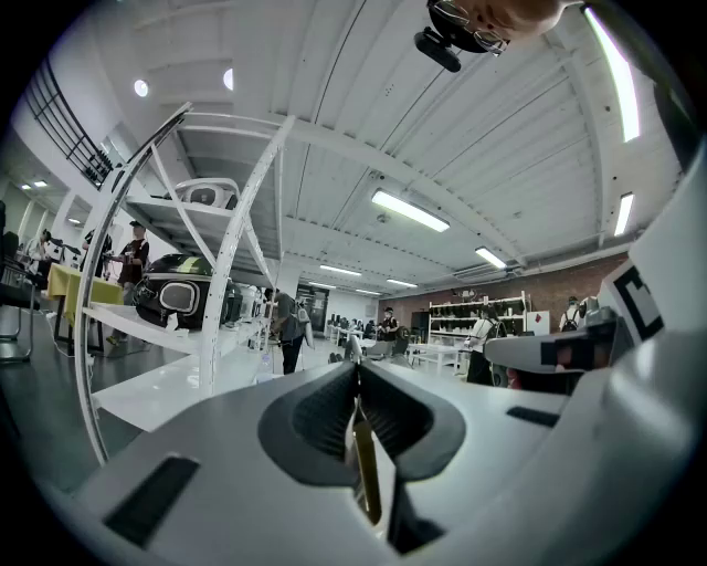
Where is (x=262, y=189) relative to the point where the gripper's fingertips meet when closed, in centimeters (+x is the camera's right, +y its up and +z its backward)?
(-55.4, 60.0, -72.8)

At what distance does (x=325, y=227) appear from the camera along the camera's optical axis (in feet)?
10.071

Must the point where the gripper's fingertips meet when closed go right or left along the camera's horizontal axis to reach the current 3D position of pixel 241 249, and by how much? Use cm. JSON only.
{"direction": "left", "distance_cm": 56.2}

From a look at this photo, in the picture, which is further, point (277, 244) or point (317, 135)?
point (277, 244)

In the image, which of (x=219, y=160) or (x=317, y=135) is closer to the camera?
(x=219, y=160)

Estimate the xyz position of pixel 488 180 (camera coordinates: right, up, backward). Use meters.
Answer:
(1.569, 1.185, -1.455)

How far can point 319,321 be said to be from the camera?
4782 mm

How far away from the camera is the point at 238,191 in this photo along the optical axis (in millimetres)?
601

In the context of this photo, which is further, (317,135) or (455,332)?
(455,332)

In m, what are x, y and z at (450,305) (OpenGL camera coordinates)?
(2.727, -0.685, -4.356)

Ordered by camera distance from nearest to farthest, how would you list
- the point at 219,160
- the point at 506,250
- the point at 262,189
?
1. the point at 219,160
2. the point at 262,189
3. the point at 506,250

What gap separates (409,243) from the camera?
10.940 ft

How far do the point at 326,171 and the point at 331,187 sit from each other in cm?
27.2

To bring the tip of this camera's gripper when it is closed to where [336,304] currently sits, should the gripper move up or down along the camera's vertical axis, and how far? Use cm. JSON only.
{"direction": "down", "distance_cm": 64.7}

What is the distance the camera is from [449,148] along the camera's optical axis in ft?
4.075

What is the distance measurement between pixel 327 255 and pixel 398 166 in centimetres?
315.1

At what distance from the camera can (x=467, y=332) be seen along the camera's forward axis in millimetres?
3777

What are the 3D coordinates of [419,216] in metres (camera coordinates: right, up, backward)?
(0.798, 0.814, -1.907)

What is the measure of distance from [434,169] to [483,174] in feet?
1.895

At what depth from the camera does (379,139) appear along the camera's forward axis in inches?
51.75

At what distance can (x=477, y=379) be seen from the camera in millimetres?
1582

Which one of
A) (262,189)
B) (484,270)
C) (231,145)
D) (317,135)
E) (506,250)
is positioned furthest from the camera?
(484,270)

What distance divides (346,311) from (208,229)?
471.7 cm

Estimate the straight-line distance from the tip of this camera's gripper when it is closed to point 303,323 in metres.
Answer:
2.326

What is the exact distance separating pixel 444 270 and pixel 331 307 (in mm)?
3411

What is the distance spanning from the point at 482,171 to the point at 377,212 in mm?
1543

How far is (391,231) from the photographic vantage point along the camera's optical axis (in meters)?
2.984
